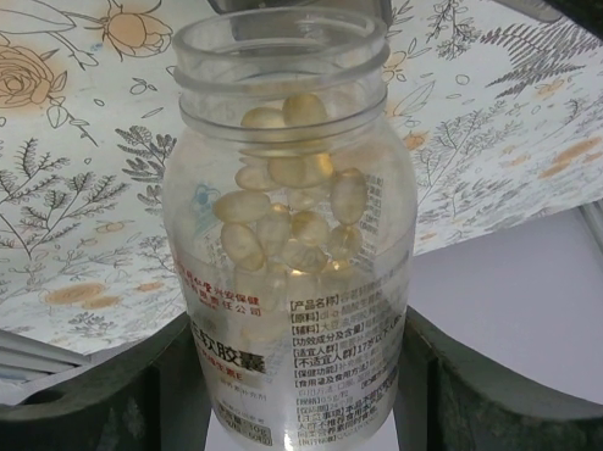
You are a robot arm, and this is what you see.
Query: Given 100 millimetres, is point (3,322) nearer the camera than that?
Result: no
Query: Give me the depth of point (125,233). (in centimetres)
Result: about 26.0 centimetres
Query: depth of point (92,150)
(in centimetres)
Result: about 18.1 centimetres
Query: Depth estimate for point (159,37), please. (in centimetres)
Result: about 14.0 centimetres
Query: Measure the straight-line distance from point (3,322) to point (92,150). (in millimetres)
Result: about 223 millimetres
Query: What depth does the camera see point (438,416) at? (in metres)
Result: about 0.085 metres
